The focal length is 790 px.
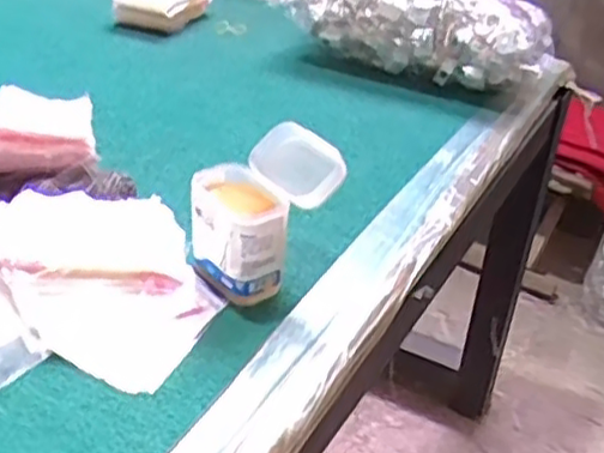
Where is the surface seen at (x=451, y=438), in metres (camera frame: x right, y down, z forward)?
(0.231, 0.327, 1.218)

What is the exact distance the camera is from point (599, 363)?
140.2cm

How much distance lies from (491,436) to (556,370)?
0.236m

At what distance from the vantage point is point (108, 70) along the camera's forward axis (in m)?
0.836

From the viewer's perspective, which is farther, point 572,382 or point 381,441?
point 572,382

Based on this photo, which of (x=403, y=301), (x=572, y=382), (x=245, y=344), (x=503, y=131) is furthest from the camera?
(x=572, y=382)

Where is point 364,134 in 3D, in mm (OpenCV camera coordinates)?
(59, -87, 744)

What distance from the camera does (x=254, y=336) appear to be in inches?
19.22

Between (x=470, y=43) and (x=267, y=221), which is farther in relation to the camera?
(x=470, y=43)

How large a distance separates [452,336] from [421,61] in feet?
2.560

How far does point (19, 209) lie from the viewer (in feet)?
1.763

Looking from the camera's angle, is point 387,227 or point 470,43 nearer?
point 387,227

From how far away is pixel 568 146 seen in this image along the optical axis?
148.6cm

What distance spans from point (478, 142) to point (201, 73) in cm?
30.0

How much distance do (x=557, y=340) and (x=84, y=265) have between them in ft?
3.738

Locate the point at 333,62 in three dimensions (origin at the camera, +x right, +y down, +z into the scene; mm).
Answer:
(35, -181, 873)

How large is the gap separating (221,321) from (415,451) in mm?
785

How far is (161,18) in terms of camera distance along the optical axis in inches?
35.35

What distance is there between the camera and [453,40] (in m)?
0.810

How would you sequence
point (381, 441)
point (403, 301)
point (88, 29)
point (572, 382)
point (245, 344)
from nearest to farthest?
1. point (245, 344)
2. point (403, 301)
3. point (88, 29)
4. point (381, 441)
5. point (572, 382)

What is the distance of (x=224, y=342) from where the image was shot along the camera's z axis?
0.488 m

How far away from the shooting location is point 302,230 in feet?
1.964

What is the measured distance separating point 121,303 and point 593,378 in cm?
109.5
